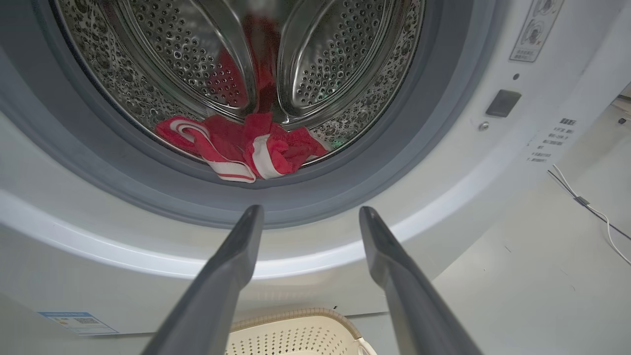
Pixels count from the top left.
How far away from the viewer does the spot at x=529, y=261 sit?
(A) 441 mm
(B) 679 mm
(B)
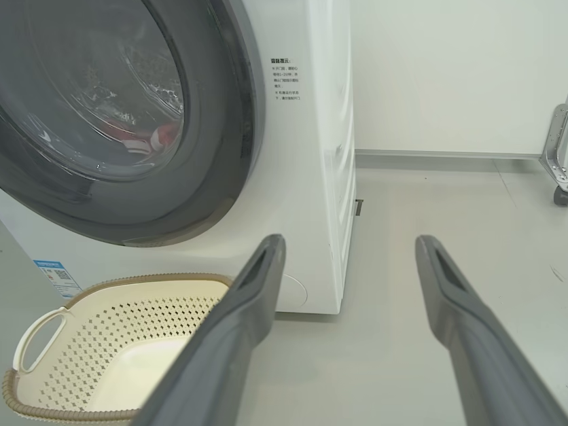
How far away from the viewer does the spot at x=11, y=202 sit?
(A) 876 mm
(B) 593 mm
(B)
